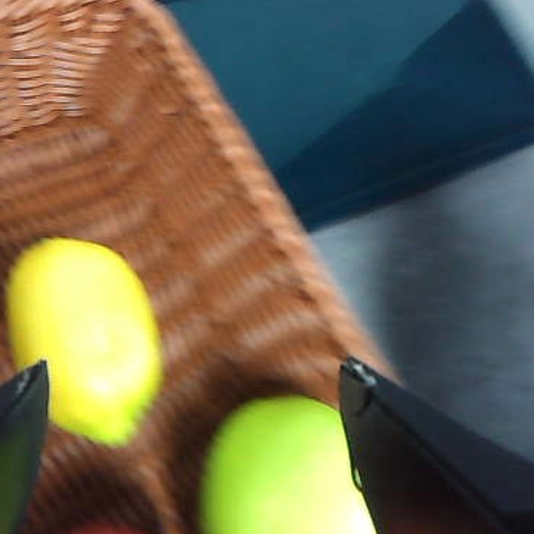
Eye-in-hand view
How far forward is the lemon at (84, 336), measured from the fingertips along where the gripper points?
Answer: 0.096 meters
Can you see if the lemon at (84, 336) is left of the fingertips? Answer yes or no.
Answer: yes
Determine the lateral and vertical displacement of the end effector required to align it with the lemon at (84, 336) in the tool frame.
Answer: 0.041 meters left, 0.040 meters down
